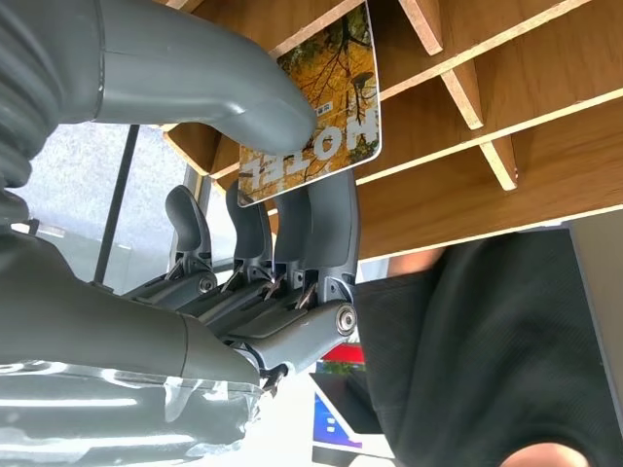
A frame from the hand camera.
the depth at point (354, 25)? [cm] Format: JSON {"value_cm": 12.0}
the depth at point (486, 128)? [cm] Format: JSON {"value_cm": 12.1}
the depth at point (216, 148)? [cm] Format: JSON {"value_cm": 17.4}
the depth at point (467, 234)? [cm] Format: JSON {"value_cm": 14.5}
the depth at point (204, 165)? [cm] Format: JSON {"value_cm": 16.9}
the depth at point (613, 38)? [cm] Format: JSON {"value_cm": 10.5}
